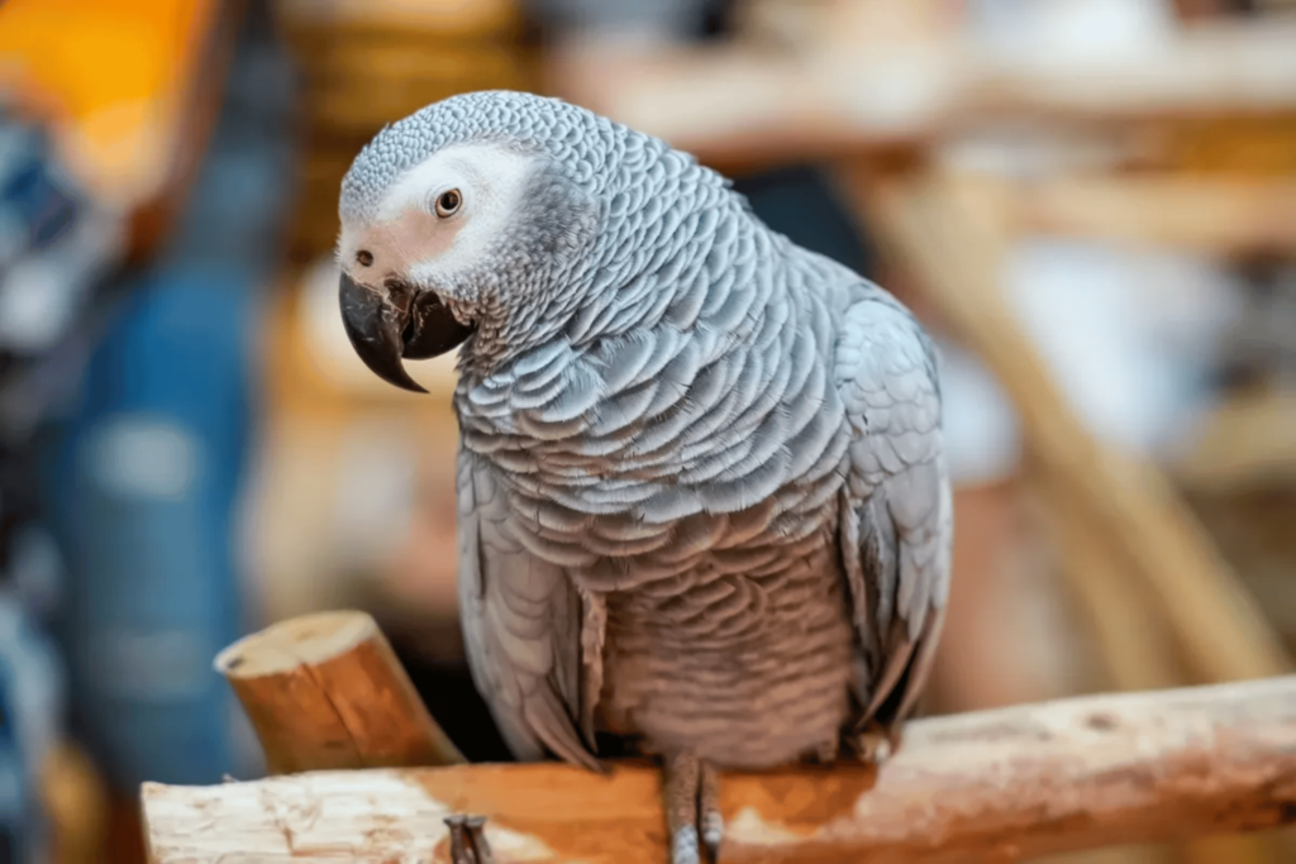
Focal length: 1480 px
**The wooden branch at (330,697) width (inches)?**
~1.8 in

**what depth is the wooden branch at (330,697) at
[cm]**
~40.4 cm

